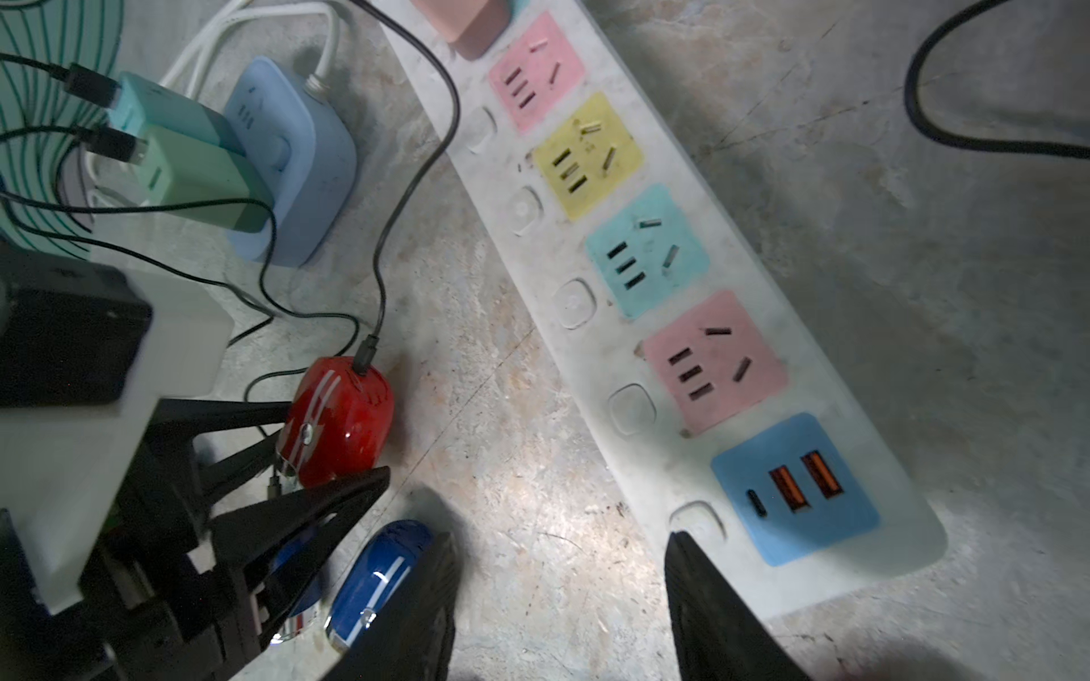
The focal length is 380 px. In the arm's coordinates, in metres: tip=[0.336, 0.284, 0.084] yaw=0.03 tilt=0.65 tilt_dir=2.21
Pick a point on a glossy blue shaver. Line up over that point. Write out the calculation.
Glossy blue shaver: at (377, 577)
Spot straight below the gripper: (627, 472)
Offset right in the image ≈ -0.120 m
Offset up in the image ≈ -0.056 m
Image right, in the arm's axes = (cos(yaw), sin(yaw)) = (cos(0.03), sin(0.03)) = (1.000, 0.030)
Image up, in the arm's axes = (-sin(yaw), cos(yaw)) = (-0.030, 1.000)
Move = offset right · image right + offset up · image up = -0.120 · (1.000, 0.030) + (-0.056) · (-0.030, 1.000) = (-0.118, -0.060) m
Target = tip + move = (0.336, 0.284) + (-0.118, -0.060) = (0.218, 0.224) m
Distance to move = √((-0.118)² + (-0.060)²) = 0.132 m
Lined up already (within 0.02 m)? 0.132 ≥ 0.02, so no
